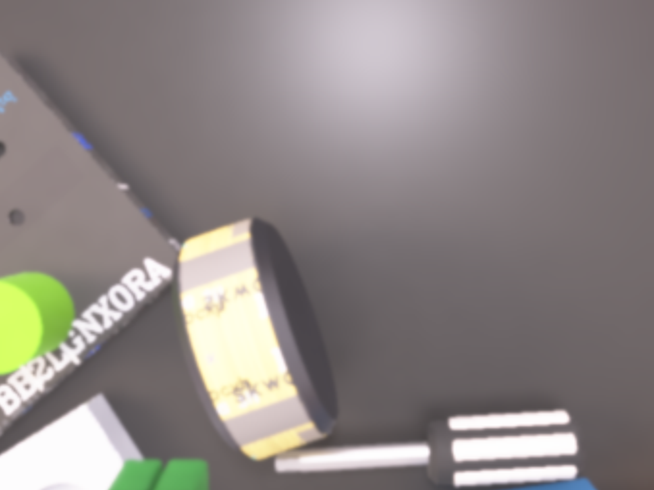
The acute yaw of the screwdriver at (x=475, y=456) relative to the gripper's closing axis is 4 deg.
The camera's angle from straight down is 5 deg.
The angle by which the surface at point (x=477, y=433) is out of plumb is 37 deg.
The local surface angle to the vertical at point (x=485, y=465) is 83 deg.
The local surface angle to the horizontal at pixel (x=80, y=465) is 0 deg.
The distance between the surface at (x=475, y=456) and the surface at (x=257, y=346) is 11 cm.
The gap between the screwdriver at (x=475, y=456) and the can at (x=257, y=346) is 2 cm.
